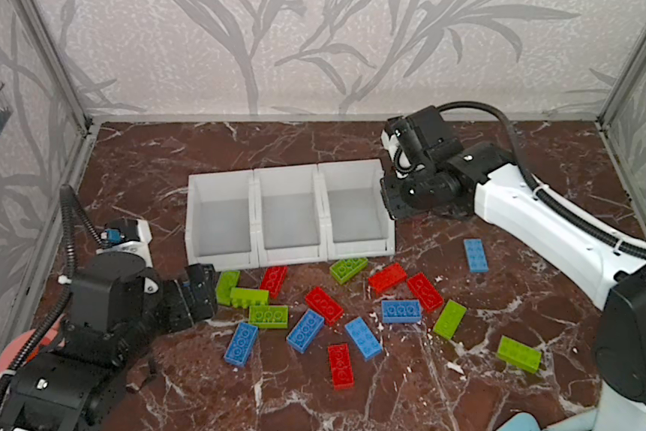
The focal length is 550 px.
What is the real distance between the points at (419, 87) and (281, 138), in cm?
32.4
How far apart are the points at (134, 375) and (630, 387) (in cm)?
70.0
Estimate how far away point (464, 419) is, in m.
0.832
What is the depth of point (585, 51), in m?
1.146
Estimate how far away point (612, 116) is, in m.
1.240
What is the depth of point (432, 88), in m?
1.219
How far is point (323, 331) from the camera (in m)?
0.915
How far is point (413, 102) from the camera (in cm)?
125.4
